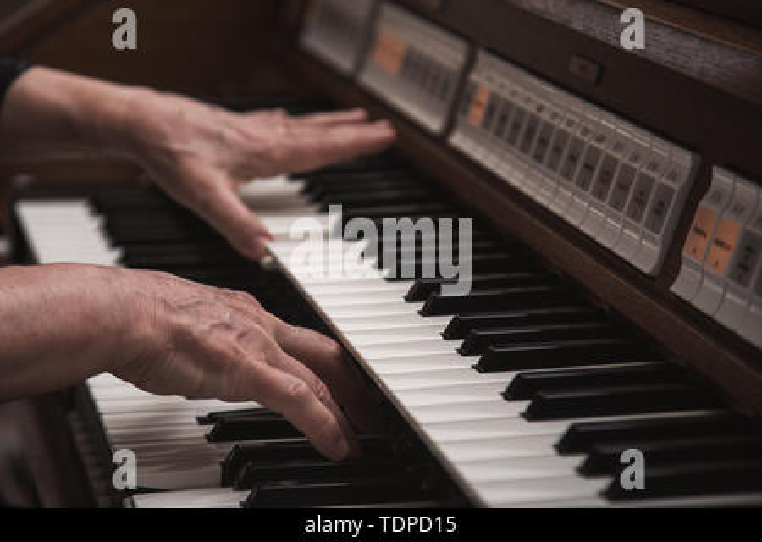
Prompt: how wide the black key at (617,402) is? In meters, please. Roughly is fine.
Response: 0.01 m

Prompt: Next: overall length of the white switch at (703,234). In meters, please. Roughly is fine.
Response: 0.06 m

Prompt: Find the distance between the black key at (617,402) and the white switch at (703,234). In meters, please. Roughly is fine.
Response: 0.09 m

